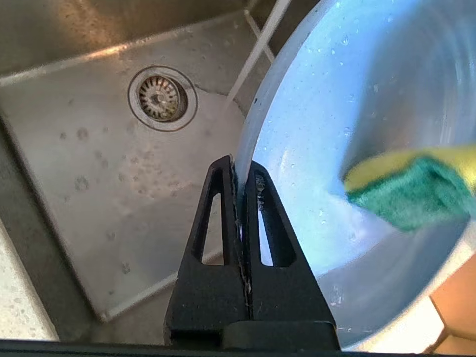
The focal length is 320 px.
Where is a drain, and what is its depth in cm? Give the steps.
Location: (162, 95)
Edge pixels: (128, 98), (196, 98)
Span in pixels = 196 - 128 = 68 px
Physical span ≈ 11.3 cm
Distance = focal length * physical span / span in pixels = 320 * 11.3 / 68 = 53.2 cm
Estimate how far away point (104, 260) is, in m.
0.46
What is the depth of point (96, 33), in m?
0.46
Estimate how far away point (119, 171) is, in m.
0.48
